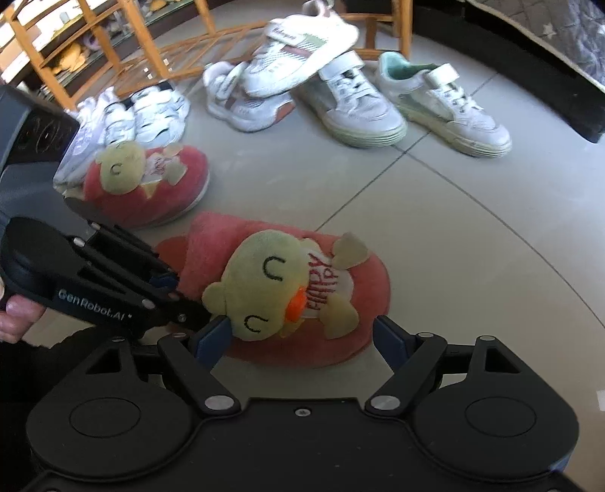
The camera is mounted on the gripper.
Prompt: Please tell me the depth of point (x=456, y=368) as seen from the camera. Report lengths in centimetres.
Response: 7.3

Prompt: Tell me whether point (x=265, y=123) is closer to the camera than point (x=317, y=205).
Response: no

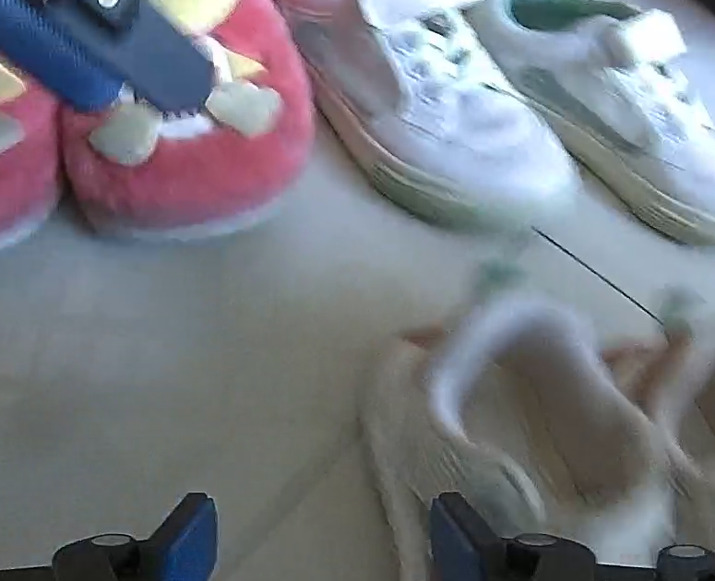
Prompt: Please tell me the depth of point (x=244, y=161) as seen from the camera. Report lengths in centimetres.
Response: 24.5

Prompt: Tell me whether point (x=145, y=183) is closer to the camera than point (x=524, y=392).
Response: no

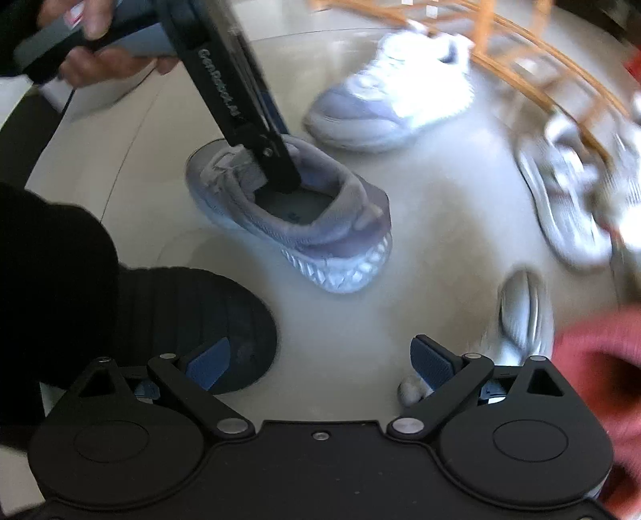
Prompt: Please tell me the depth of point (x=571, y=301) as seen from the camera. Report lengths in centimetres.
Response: 20.5

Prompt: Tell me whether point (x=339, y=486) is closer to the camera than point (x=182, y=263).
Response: yes

